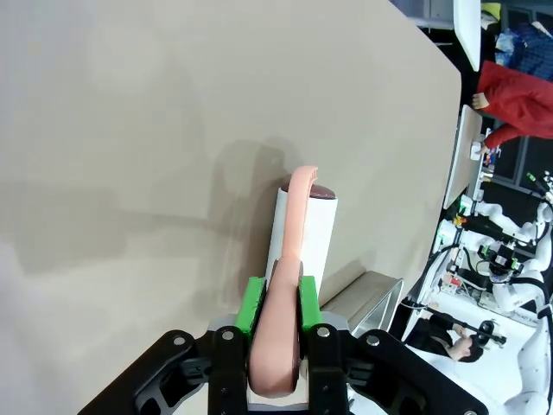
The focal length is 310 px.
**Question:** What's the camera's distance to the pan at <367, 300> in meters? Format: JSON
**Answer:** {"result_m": 0.365}

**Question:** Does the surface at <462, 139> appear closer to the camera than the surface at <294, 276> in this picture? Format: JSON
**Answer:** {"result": false}

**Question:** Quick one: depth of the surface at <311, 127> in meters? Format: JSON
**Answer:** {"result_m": 0.242}

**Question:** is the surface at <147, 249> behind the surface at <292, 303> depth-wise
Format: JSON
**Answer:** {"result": true}

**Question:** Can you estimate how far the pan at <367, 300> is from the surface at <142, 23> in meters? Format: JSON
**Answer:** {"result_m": 0.361}

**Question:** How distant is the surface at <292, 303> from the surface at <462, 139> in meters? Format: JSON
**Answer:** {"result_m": 1.732}

